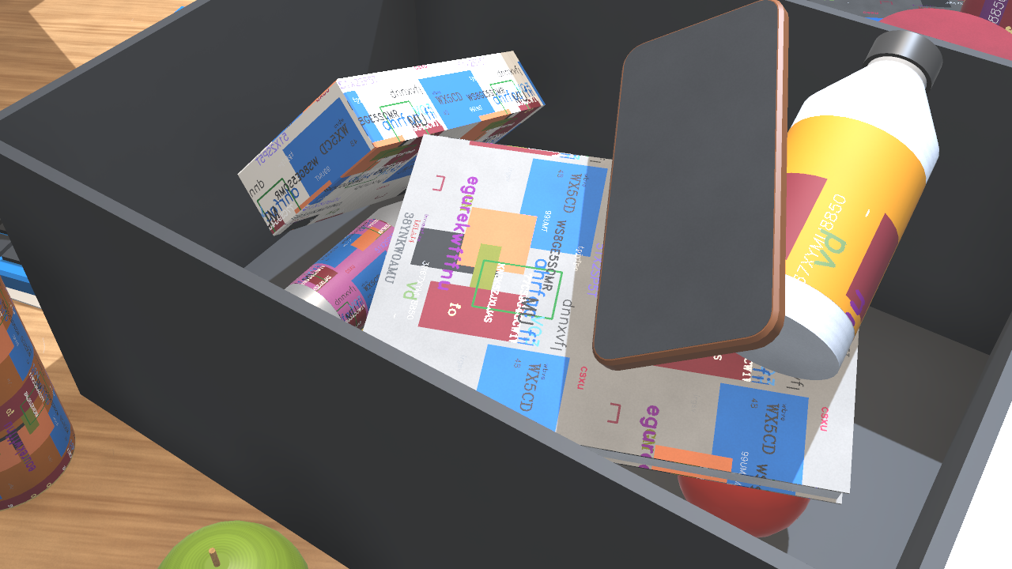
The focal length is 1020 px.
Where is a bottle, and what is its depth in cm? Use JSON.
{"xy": [851, 199], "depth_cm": 38.6}
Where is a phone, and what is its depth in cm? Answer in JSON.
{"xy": [697, 194], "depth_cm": 40.2}
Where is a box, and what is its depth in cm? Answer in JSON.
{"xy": [382, 135], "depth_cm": 47.7}
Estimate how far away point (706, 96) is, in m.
0.424
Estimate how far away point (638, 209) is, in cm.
41.8
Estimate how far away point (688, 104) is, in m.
0.428
